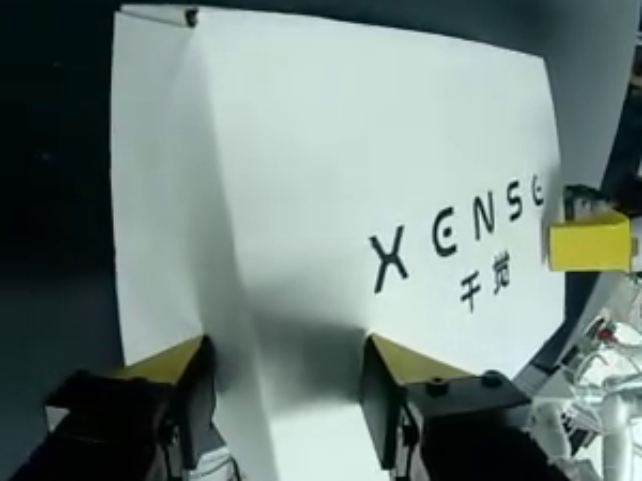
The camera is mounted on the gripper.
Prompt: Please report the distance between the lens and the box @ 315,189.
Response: Close to 10.6cm.

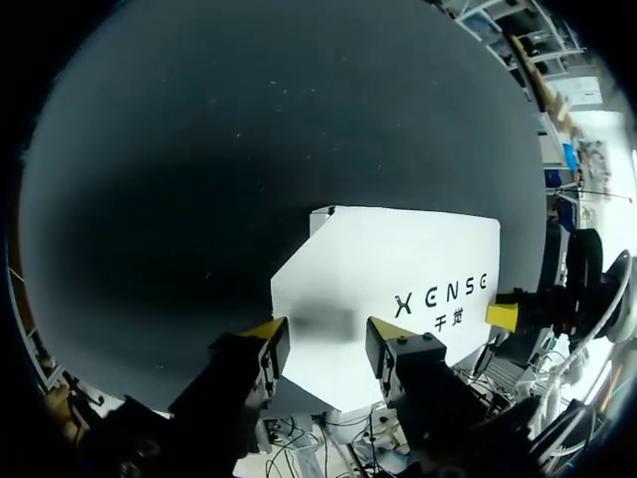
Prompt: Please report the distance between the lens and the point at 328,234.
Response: Close to 12.4cm.

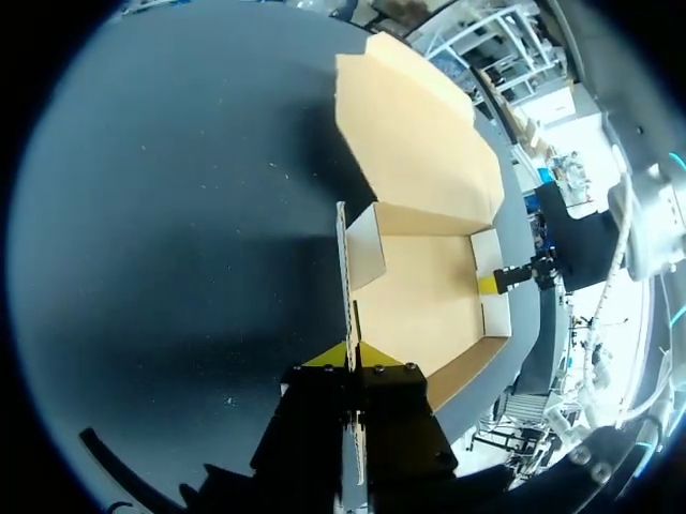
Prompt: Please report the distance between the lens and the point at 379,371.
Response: Close to 7.9cm.

